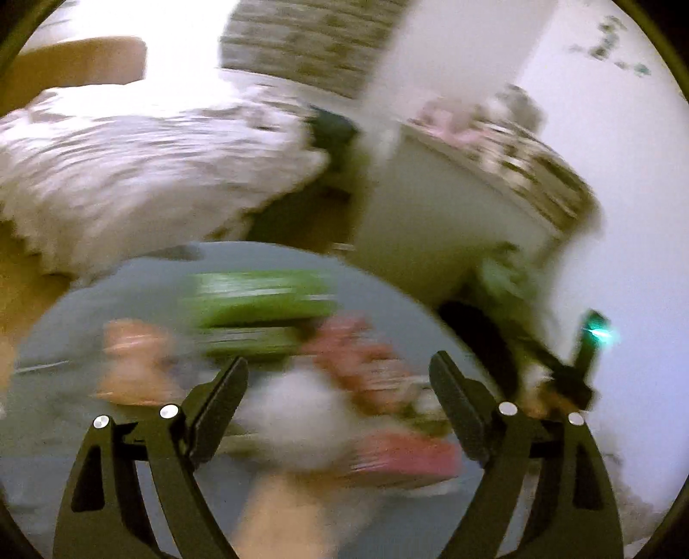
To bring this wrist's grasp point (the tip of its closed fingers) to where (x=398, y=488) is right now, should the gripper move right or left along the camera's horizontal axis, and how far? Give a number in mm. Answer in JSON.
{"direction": "right", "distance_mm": 51}

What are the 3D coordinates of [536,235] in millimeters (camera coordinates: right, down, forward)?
(577, -153, 603)

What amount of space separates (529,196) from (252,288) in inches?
28.79

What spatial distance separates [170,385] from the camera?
0.161 metres

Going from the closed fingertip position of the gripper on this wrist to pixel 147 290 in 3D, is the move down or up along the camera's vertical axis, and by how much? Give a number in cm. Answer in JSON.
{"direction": "up", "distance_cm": 3.2}

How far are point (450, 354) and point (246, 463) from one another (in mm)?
270

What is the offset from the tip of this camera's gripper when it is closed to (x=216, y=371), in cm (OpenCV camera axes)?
(-9.9, 3.3, 6.2)

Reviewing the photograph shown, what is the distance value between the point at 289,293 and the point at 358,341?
3.12 inches

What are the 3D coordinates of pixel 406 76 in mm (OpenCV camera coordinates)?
(426, -1316, 1217)

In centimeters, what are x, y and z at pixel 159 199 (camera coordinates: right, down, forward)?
(-32.1, -15.9, 37.8)

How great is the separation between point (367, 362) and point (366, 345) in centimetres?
1.5

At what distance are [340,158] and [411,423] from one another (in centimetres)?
142.5

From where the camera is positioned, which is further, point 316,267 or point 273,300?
point 316,267

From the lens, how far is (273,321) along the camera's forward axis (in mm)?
237

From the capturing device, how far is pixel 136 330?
170mm

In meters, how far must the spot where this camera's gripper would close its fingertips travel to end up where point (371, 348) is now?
0.095

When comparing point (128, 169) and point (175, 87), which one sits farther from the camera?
point (175, 87)

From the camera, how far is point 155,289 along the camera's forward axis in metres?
0.211

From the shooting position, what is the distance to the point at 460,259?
70.6cm

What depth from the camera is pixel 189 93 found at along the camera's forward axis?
1.117 m

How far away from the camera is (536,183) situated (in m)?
0.529

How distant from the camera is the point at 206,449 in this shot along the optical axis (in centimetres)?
6.5

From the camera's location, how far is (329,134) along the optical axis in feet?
4.038

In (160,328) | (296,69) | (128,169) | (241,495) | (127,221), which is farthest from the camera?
(296,69)

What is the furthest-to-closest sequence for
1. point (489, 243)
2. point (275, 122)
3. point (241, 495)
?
point (275, 122) → point (489, 243) → point (241, 495)

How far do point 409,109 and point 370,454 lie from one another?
1.752 meters

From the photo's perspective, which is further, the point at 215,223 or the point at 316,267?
the point at 215,223
